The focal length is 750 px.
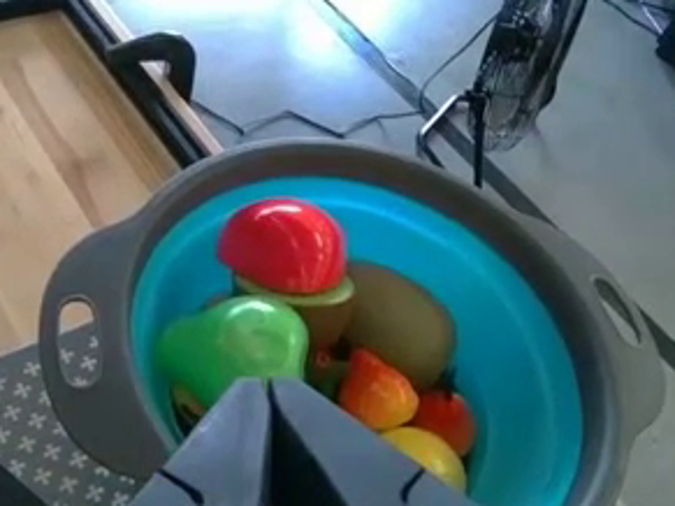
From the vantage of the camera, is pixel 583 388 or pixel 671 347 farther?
pixel 671 347

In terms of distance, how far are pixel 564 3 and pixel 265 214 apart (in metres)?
1.798

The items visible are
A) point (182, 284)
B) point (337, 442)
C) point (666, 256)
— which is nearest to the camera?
point (337, 442)

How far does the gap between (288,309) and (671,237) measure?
7.004ft

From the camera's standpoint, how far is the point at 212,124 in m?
1.967

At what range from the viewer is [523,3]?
1891mm

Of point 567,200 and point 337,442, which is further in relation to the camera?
point 567,200

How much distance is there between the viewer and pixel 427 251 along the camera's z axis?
1.202ft

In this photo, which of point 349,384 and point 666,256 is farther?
point 666,256

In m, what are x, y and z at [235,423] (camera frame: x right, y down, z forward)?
(-0.012, 0.020, 0.085)

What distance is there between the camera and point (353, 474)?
74 millimetres

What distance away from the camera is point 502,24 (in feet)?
6.167

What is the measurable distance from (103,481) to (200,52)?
1995 millimetres

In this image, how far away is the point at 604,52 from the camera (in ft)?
9.142

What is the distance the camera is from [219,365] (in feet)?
0.912

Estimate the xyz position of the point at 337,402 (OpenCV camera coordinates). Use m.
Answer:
(-0.001, 0.064, 0.323)

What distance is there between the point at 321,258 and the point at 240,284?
3.5cm

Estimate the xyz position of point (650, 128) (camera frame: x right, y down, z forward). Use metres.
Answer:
(0.962, -0.387, 2.560)

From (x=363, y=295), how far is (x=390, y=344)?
0.080 ft

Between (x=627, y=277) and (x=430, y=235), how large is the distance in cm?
183.4

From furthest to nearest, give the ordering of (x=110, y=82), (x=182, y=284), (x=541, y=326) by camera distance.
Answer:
(x=110, y=82), (x=541, y=326), (x=182, y=284)

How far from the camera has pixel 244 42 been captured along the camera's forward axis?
223.6 centimetres

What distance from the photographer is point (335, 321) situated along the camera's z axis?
1.017 feet
